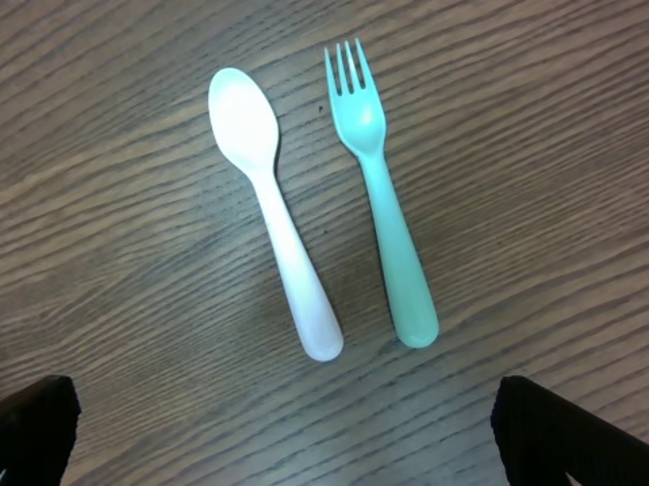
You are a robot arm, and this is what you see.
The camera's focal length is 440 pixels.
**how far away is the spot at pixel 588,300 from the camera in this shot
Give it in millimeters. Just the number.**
242

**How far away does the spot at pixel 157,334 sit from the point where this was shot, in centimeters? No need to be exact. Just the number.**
24

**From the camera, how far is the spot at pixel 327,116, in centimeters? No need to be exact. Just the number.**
23

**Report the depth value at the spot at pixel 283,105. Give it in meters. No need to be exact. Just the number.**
0.23

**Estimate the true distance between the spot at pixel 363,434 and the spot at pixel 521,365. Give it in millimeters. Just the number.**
93

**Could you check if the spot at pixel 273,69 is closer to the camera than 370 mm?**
Yes.

